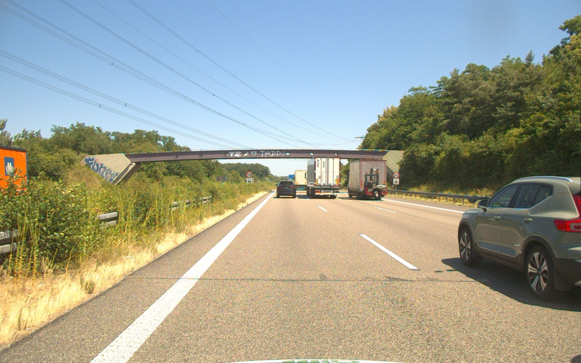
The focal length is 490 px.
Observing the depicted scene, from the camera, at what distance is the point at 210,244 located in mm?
11847

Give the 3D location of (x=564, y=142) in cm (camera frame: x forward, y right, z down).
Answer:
(3102, 1707, -219)

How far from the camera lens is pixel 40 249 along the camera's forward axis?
655cm

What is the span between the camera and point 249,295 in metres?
6.61

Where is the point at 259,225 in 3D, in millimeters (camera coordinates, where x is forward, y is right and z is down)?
(17502, -1289, 1590)

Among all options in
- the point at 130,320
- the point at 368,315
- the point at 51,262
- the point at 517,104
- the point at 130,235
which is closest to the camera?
the point at 130,320

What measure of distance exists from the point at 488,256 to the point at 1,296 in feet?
23.8

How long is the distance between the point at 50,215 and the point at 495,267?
24.2 ft

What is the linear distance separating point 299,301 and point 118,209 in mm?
6961

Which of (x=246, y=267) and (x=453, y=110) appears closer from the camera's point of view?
(x=246, y=267)

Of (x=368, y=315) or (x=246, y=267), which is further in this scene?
(x=246, y=267)

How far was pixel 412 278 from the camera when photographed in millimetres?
7889

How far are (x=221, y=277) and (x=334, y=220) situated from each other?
1206cm

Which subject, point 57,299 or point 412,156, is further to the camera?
point 412,156

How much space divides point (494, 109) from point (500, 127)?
6417mm

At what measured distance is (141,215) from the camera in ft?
43.3

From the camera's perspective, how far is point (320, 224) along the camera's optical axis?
1813cm

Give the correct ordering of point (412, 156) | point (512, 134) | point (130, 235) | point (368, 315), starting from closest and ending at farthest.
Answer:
point (368, 315)
point (130, 235)
point (512, 134)
point (412, 156)

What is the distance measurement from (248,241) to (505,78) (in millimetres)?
42880

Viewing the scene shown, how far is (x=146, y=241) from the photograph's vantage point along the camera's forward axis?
1050cm

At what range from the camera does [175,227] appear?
46.0ft

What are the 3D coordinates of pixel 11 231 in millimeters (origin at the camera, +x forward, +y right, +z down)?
(7319, -4257, 756)

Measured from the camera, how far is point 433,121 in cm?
6552
